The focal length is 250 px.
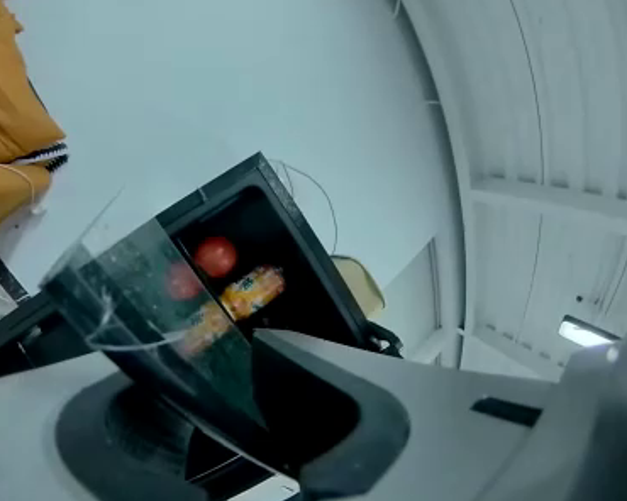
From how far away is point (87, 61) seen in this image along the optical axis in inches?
20.16

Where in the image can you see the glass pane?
[158, 302]

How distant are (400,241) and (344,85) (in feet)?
3.615

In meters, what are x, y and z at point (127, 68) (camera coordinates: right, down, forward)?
(-0.639, -0.671, 0.615)

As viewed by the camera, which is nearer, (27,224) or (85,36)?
(85,36)

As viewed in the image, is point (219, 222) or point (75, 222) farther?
point (75, 222)

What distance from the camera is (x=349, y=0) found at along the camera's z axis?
1.093 meters

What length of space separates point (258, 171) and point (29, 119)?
0.801 meters

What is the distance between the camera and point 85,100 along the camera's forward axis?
564 mm

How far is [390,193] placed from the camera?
5.385ft

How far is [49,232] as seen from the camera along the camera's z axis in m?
0.641

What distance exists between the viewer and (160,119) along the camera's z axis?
0.757 m

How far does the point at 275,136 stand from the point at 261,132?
69 millimetres

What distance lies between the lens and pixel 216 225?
418 mm

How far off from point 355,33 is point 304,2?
34.8 centimetres

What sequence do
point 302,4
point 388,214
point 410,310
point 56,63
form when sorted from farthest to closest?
point 410,310 → point 388,214 → point 302,4 → point 56,63

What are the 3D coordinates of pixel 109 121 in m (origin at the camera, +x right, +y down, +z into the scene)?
(-0.716, -0.467, 0.645)

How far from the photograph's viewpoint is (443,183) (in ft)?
6.674
